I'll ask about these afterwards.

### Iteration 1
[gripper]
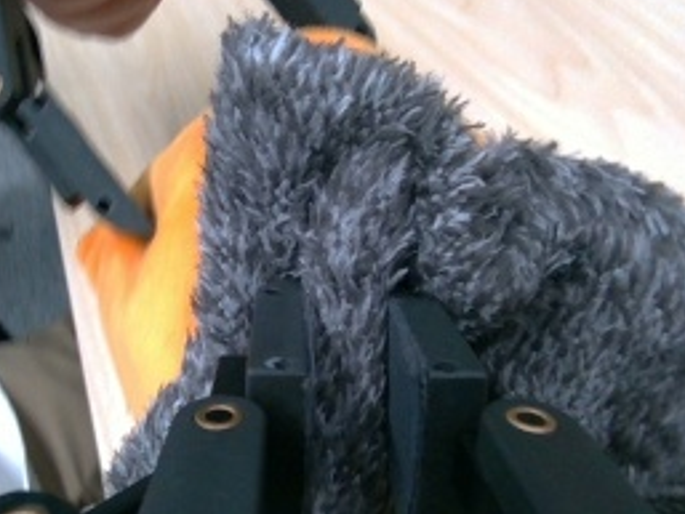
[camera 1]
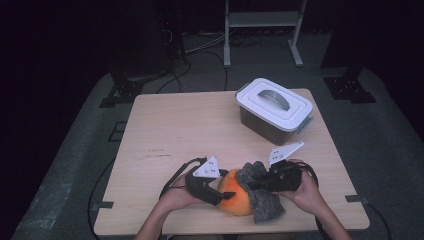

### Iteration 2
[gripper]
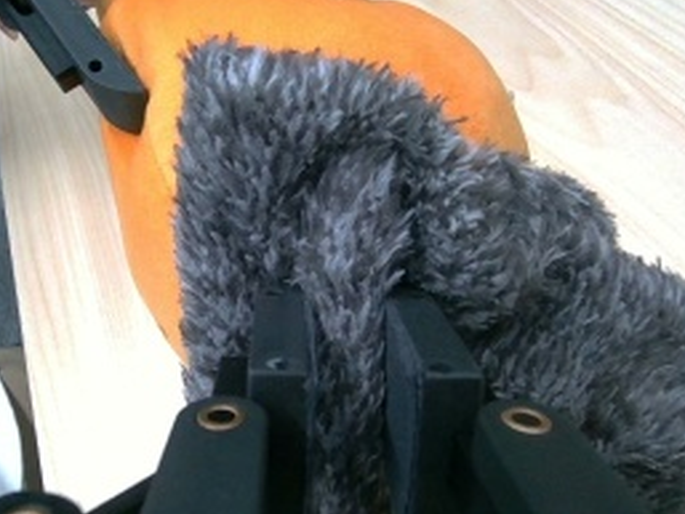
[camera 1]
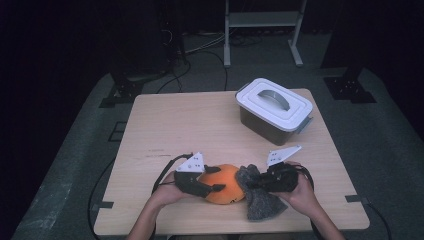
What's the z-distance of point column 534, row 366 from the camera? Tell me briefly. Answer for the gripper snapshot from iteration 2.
Roughly 98 mm from the viewpoint.

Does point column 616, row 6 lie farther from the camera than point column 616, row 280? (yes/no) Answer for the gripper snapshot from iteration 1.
yes

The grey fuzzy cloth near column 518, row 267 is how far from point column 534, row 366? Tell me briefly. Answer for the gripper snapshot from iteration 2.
Somewhere around 18 mm.

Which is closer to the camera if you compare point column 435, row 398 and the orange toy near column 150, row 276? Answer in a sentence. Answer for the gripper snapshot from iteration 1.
Point column 435, row 398 is in front.

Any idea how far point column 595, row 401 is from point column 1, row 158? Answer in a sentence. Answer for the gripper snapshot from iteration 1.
It's about 1645 mm.

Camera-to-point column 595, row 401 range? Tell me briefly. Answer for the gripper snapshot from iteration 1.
Close to 93 mm.

